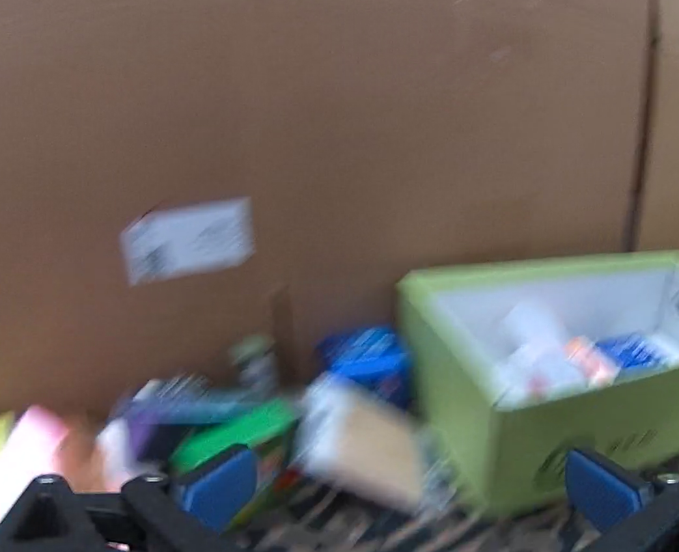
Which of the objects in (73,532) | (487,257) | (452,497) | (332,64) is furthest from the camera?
(487,257)

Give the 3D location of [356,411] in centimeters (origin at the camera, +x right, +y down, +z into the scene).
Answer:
(0.9, 8.1, 28.5)

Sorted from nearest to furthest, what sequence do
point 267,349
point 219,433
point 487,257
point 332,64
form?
point 219,433 → point 332,64 → point 267,349 → point 487,257

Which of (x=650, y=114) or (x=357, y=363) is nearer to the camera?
(x=357, y=363)

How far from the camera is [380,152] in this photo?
328mm

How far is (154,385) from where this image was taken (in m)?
0.338

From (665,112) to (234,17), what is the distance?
15.16 inches

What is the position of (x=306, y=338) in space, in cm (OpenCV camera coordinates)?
(-2.5, 4.6, 36.2)

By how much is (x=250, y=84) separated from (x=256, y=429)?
0.207 metres

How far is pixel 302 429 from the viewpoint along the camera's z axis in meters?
0.260

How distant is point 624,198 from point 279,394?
0.353 metres

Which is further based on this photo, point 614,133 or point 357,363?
point 614,133

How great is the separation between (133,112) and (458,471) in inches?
12.00

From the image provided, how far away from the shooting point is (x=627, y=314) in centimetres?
40.0

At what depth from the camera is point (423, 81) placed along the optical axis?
0.316m

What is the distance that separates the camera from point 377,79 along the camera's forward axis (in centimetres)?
30.9

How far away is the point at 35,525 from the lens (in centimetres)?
7.4

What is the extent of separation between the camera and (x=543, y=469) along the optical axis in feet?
0.764

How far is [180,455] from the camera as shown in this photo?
224 mm

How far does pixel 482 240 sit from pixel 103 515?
0.341m

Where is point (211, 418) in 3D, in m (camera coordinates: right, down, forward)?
(-0.071, 0.075, 0.250)

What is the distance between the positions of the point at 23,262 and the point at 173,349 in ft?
0.429

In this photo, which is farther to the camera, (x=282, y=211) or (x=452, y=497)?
(x=282, y=211)
